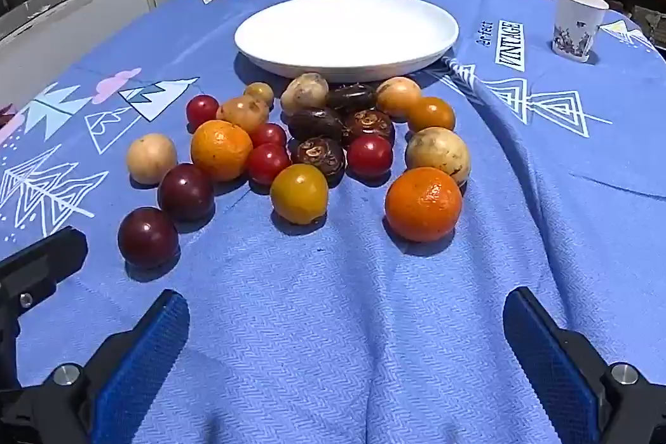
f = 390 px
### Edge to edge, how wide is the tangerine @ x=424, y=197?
The width across the tangerine @ x=424, y=197 works out to 2 in.

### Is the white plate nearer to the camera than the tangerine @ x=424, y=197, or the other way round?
Measured from the camera, the closer of the tangerine @ x=424, y=197 and the white plate is the tangerine.

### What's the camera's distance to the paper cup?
Relative to the camera, the paper cup sits at a depth of 15 in.

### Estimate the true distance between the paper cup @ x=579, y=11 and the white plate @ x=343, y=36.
Measured in 3D, the distance from the paper cup @ x=579, y=11 to the white plate @ x=343, y=36 is 12 in.

